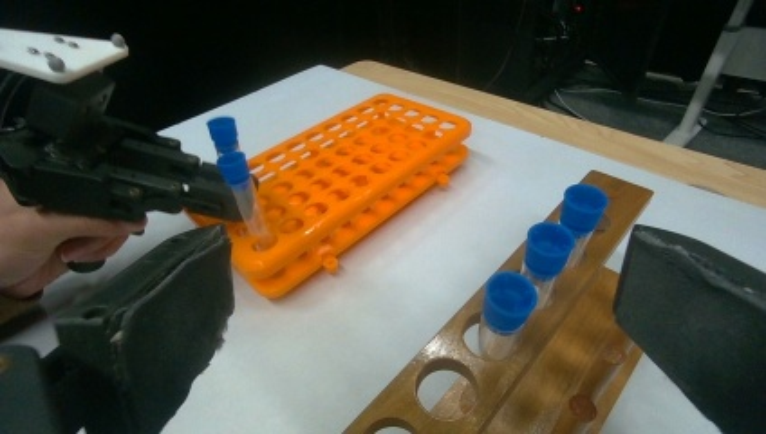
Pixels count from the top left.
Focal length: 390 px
If a text caption were centered exactly between the blue cap seen at (508,288) and the test tube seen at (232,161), on which side of the caption would the test tube be: right or left?
Options: left | right
=> left
Would cropping away the left half of this picture keep the test tube in view?
Options: yes | no
=> no
To get the blue cap seen at (508,288) sharp after focusing on the test tube, would the focus have to move farther out?
Options: no | yes
=> no
